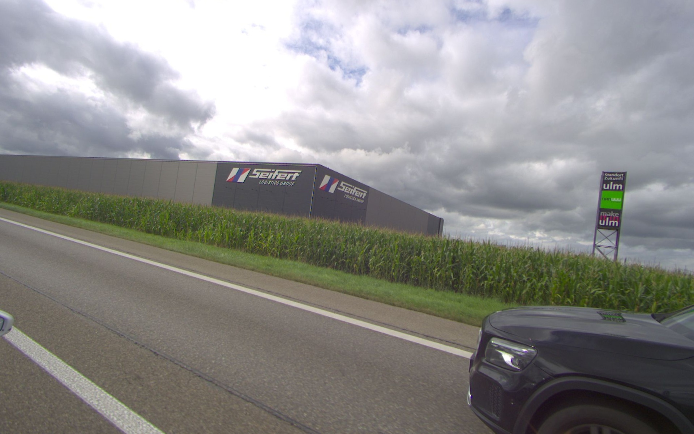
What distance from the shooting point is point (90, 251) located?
9.69 metres

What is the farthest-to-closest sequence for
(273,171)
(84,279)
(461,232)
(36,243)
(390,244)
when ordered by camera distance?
(273,171)
(390,244)
(461,232)
(36,243)
(84,279)

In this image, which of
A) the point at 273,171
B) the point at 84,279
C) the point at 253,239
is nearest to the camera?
the point at 84,279

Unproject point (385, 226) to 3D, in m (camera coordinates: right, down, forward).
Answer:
(1.77, 0.02, 17.33)

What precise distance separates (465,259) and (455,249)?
766mm

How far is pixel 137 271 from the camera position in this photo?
7755 mm

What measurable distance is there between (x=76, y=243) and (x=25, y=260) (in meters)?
3.93

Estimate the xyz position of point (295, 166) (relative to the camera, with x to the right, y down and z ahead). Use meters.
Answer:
(-11.23, -12.24, 75.43)

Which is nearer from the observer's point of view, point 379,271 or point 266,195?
point 379,271

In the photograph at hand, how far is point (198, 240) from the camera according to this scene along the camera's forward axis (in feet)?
61.9

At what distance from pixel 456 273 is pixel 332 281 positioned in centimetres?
555

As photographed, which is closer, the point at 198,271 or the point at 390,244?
the point at 198,271

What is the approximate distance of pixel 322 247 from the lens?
48.1 feet

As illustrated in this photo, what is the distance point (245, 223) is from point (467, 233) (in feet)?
34.6

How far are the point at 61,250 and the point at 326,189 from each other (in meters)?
66.9

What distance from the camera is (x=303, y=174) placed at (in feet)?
244

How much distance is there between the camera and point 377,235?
602 inches

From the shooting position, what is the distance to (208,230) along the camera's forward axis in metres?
18.3

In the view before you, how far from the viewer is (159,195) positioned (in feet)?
80.7

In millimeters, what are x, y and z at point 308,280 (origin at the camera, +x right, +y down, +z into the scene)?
(-1092, 1396, 9688)

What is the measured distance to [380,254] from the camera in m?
13.7

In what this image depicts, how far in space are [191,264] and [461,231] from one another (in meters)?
9.44
